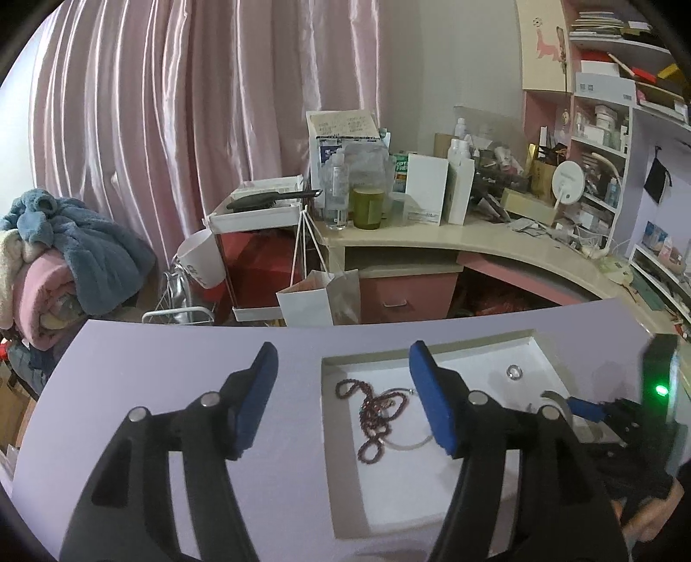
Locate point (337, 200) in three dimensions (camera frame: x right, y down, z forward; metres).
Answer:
(-0.017, -0.196, 0.613)

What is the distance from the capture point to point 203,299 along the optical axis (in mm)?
645

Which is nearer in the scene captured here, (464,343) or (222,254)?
(464,343)

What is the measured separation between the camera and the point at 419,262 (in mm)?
704

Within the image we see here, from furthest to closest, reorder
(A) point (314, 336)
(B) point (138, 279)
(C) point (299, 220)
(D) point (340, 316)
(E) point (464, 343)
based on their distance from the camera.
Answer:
(B) point (138, 279), (D) point (340, 316), (C) point (299, 220), (A) point (314, 336), (E) point (464, 343)

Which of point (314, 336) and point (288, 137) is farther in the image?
point (288, 137)

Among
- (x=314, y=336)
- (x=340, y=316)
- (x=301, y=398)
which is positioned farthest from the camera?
(x=340, y=316)

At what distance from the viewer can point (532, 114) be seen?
2.603ft

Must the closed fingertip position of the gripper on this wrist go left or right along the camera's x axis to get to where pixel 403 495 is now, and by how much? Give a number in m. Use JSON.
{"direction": "right", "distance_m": 0.051}

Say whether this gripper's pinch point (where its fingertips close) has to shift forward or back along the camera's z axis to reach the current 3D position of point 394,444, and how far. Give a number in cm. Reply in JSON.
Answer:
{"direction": "forward", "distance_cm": 8.4}

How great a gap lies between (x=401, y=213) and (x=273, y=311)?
0.432 meters

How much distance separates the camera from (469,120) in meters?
0.805

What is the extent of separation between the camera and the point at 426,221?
2.312ft

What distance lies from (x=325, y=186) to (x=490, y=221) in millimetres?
555

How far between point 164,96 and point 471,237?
3.445 feet

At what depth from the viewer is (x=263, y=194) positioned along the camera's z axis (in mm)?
615

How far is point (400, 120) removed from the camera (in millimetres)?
822

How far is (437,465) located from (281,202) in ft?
2.010

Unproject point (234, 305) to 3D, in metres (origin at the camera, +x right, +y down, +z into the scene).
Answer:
(-0.283, 0.058, 0.641)

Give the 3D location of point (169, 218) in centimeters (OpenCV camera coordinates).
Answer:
(-65.5, -23.9, 81.5)

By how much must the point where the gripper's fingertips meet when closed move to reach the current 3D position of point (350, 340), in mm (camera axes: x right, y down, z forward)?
(7, 39, 202)

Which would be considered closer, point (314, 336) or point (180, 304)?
point (314, 336)

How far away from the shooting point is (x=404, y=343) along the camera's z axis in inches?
12.86

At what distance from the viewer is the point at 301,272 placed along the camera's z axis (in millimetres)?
613

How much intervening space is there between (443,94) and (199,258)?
0.991 m

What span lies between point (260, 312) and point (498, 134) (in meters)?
1.095

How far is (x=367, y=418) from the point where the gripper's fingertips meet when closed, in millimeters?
148
